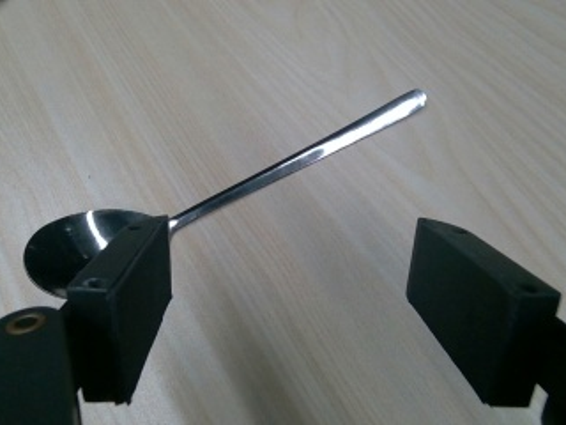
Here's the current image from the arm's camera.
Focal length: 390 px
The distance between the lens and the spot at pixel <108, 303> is 6 cm.
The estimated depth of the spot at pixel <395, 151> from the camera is 18 cm.
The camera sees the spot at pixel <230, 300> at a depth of 15 cm.
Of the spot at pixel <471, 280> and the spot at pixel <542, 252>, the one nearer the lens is the spot at pixel <471, 280>.
